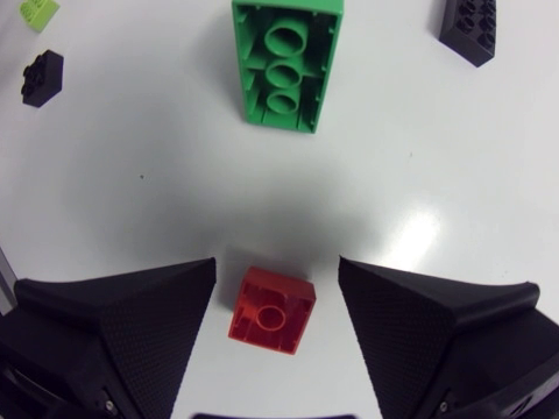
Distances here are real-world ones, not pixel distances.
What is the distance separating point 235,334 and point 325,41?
0.401ft

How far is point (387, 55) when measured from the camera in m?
0.12

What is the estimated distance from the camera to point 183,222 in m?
0.13

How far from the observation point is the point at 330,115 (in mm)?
120

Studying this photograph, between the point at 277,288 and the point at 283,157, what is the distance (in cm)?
5.9

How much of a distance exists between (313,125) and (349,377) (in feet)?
0.47

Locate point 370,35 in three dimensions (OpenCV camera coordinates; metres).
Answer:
(0.050, -0.094, 0.115)

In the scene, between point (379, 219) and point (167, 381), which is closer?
point (167, 381)

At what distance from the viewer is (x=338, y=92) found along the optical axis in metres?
0.12

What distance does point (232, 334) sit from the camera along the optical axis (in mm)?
108

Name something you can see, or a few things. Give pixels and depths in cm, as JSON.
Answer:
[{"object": "small square red brick", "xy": [270, 311], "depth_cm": 11.0}]

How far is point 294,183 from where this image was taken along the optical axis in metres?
0.12

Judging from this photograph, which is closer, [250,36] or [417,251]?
[250,36]

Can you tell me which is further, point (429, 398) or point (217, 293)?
point (217, 293)

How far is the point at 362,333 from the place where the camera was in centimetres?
8.7

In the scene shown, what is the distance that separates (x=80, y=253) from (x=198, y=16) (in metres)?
0.16

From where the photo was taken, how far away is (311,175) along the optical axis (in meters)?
0.12

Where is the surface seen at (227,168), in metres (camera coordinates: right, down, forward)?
(-0.025, -0.020, 0.125)
